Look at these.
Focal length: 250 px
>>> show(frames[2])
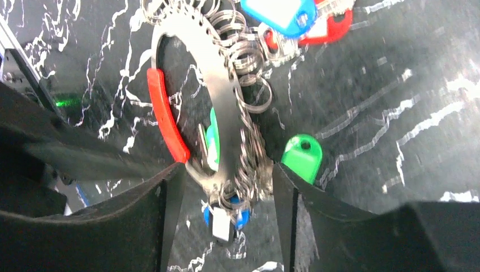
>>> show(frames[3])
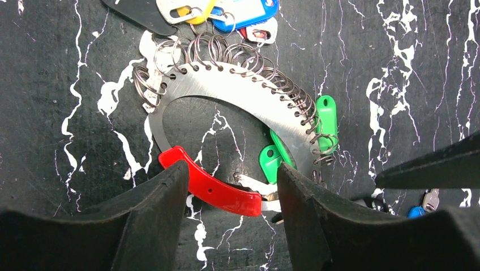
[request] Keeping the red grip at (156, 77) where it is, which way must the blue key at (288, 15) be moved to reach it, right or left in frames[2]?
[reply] left
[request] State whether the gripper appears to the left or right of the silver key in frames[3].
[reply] left
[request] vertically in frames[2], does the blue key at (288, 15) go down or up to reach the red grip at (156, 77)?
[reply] down
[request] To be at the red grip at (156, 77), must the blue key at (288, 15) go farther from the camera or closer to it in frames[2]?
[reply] farther
